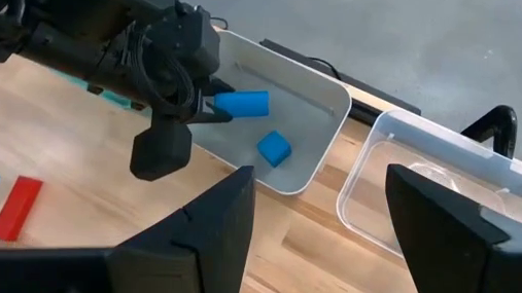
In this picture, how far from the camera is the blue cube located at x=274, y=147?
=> Around 40.8cm
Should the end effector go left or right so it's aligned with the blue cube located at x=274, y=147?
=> Left
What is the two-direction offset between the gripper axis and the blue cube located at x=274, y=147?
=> 3.5cm left, then 11.7cm down
